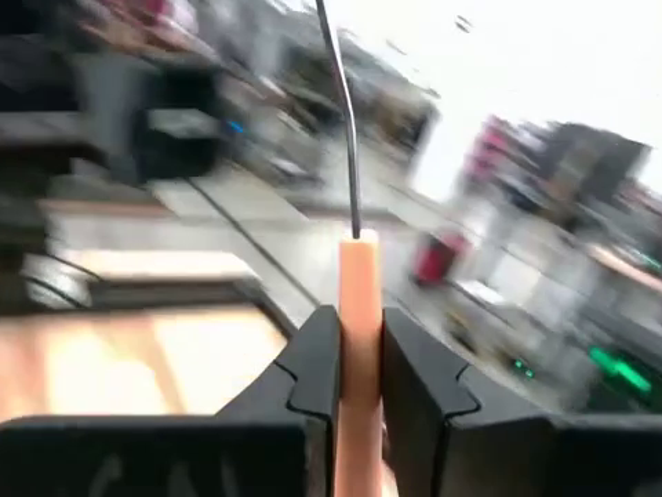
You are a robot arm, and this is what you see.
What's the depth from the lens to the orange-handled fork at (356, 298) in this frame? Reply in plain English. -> The orange-handled fork at (356, 298) sits about 0.3 ft away.
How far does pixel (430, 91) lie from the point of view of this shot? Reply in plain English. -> That's 16.1 ft.
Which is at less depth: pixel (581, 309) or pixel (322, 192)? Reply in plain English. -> Should be pixel (581, 309).
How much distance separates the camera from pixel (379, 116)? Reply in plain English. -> Somewhere near 17.5 ft.
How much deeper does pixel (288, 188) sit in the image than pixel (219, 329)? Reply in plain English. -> Around 13.6 ft, I think.
